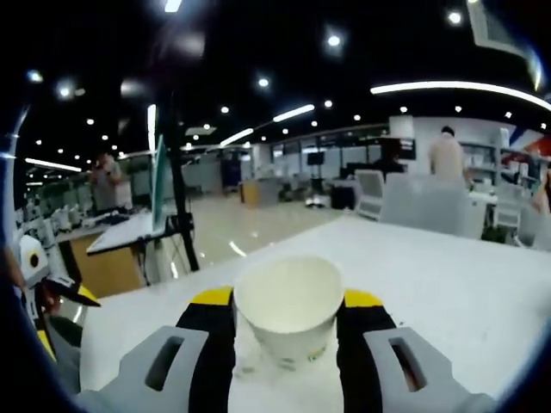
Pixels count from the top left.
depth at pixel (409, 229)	71.8 cm
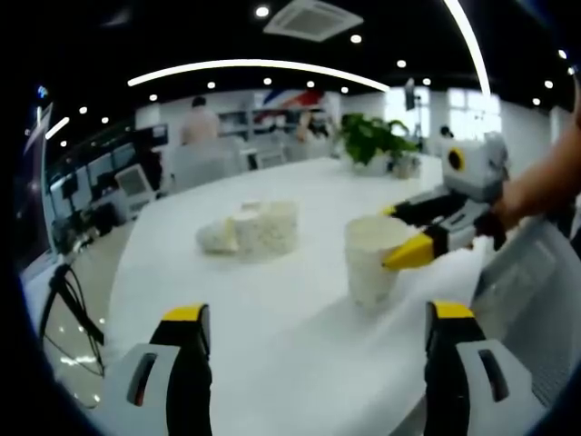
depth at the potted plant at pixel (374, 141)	76.1 cm
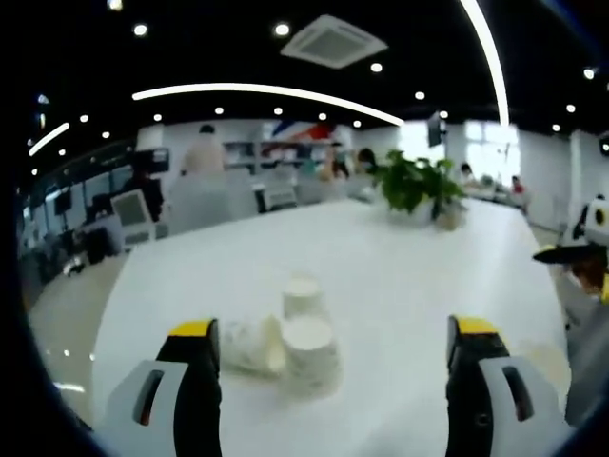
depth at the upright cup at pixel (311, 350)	15.3 cm
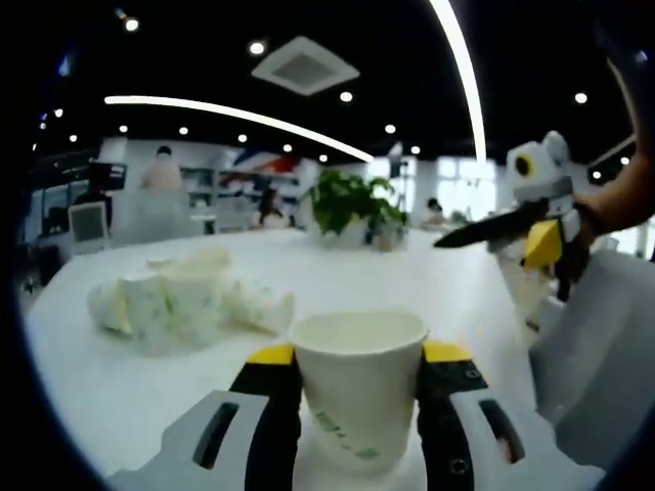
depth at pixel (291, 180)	593.1 cm
